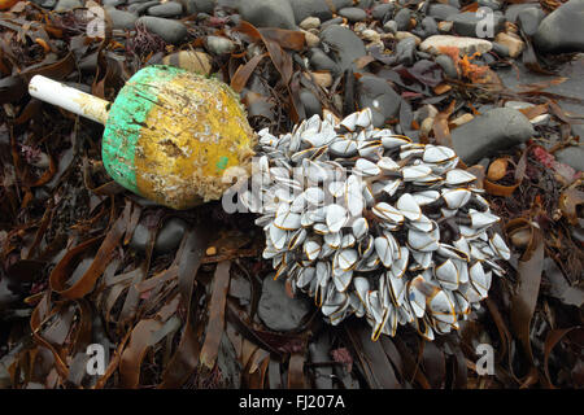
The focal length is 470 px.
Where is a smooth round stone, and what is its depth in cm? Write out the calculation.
Location: (280, 306)
Edge pixels: (262, 282), (299, 327)
Size in the image = √((299 - 262)² + (327 - 282)²) = 58 px
True size ≈ 7.0 cm
Distance = focal length × true size / size in the image = 470 × 7.0 / 58 = 56.7 cm
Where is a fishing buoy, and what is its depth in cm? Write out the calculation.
Location: (164, 132)
Edge pixels: (29, 88), (249, 161)
Size in the image = √((249 - 29)² + (161 - 88)²) = 232 px
True size ≈ 27.2 cm
Distance = focal length × true size / size in the image = 470 × 27.2 / 232 = 55.1 cm
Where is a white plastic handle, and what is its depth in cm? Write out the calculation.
Location: (69, 99)
Edge pixels: (29, 83), (107, 114)
Size in the image = √((107 - 29)² + (114 - 83)²) = 84 px
True size ≈ 11.0 cm
Distance = focal length × true size / size in the image = 470 × 11.0 / 84 = 61.5 cm
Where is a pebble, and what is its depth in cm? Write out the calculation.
Location: (491, 134)
Edge pixels: (454, 147), (528, 119)
Size in the image = √((528 - 454)² + (147 - 119)²) = 79 px
True size ≈ 11.1 cm
Distance = focal length × true size / size in the image = 470 × 11.1 / 79 = 66.0 cm
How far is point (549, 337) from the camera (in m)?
0.571
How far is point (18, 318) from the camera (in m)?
0.671
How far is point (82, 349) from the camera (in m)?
0.584
